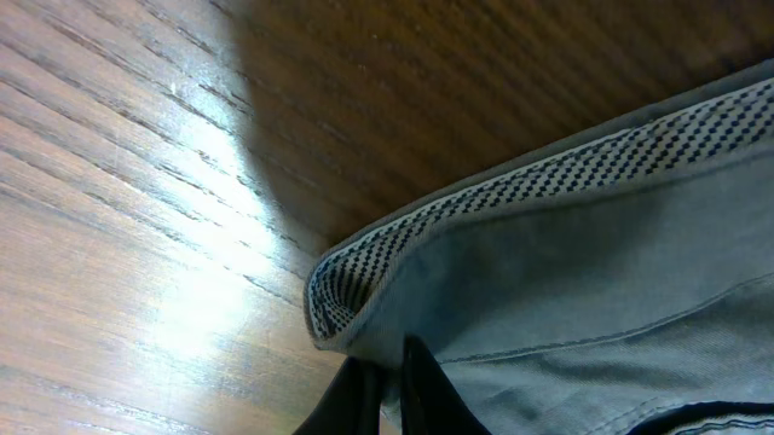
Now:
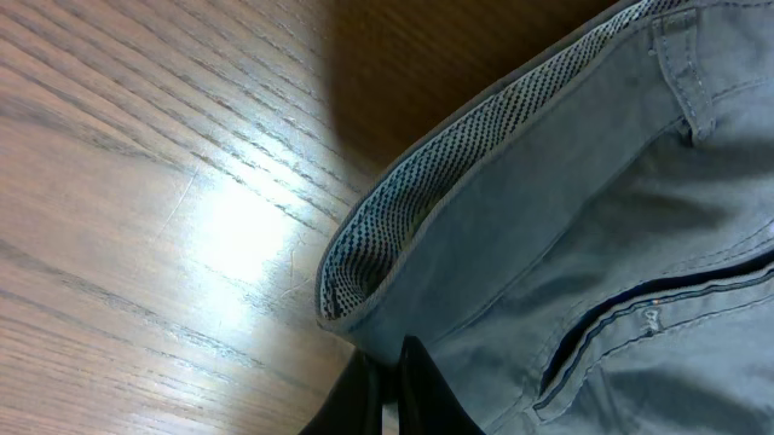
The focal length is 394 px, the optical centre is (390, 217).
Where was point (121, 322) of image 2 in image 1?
[29, 395]
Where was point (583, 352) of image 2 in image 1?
out of view
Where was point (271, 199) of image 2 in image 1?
[228, 270]
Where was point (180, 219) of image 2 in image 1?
[90, 287]
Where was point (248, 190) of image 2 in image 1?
[191, 256]
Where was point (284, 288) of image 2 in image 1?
[253, 370]
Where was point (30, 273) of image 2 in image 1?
out of view
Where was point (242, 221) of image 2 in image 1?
[185, 294]
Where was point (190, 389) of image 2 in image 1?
out of view
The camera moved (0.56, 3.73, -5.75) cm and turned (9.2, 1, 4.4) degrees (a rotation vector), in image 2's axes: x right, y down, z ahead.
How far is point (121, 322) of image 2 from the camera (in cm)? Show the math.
Match in image 1: (29, 395)
Lens distortion: small
Corrected for the turn = (29, 395) rotated by (-9.2, -1, -4.4) degrees = (-2, 514)
Parallax in y = 514 - 322 = 192 px
Pixels from centre = 514 - 217 = 297 px
Depth = (focal length * move down - pixels from centre * move ahead) / parallax = (394 * 3.73 - 297 * (-5.75)) / 192 = (1469.62 - (-1707.75)) / 192 = 3177.37 / 192 = 16.5 cm
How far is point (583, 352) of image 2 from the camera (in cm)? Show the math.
Match in image 1: out of view, so can't triangulate
Depth: about 19.7 cm
